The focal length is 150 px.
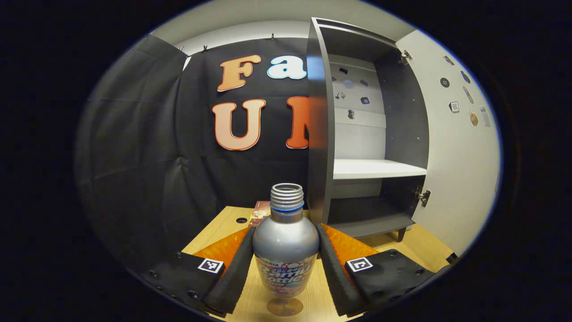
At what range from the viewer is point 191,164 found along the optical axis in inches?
30.33

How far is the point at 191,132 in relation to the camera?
0.756 metres

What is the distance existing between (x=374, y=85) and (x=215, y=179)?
107.7cm

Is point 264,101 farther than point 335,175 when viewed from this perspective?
Yes

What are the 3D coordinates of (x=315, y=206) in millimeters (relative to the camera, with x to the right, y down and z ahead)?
(89, 146, 395)

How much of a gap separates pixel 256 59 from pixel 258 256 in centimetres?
101.3

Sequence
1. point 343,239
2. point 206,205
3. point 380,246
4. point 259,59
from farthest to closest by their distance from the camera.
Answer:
point 206,205 → point 259,59 → point 380,246 → point 343,239

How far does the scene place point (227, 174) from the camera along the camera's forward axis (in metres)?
0.795

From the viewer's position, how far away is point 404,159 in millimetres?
410

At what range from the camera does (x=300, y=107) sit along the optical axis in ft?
2.255

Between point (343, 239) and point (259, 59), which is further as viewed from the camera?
point (259, 59)

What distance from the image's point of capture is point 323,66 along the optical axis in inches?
9.86

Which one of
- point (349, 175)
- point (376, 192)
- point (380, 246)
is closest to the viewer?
point (349, 175)

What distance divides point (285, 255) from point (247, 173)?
72.8 cm

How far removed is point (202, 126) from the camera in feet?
2.520

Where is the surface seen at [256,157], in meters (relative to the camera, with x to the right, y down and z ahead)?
(-0.155, -0.030, 0.764)

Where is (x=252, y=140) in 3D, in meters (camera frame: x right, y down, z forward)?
(-0.176, -0.134, 0.749)

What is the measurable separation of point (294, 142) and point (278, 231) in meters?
0.654

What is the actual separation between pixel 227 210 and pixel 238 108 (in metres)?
0.634

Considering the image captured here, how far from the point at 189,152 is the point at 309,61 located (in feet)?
2.865

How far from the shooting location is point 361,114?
52.9cm

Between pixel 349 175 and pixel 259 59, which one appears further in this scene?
pixel 259 59

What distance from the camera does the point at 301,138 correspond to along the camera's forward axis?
0.719 metres
